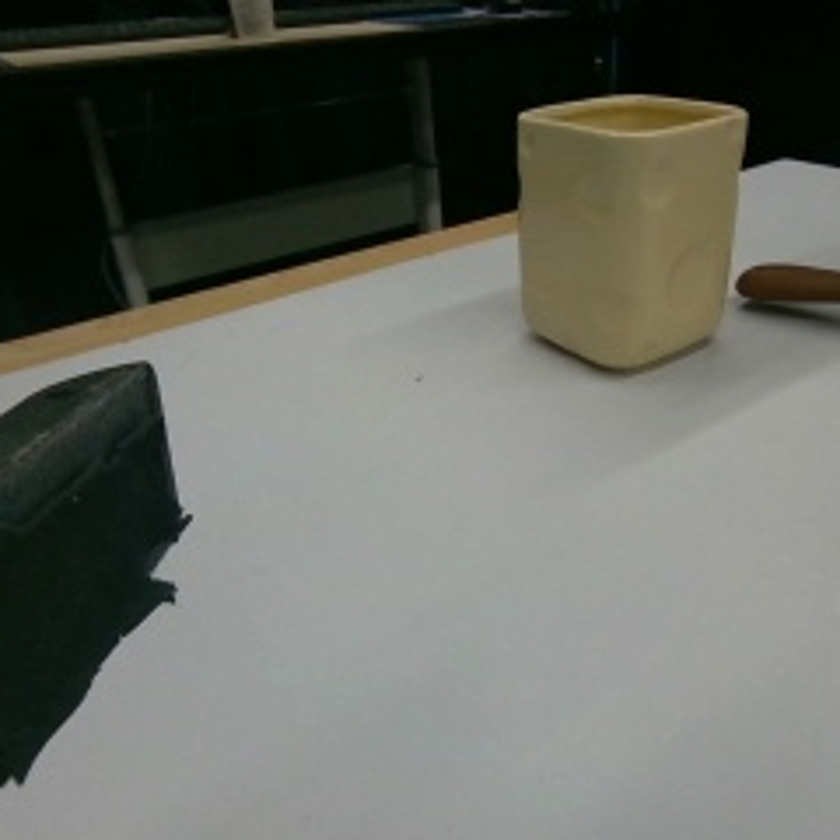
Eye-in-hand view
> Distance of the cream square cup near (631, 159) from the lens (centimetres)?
Approximately 30.0 cm
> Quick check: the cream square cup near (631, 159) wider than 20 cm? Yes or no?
No
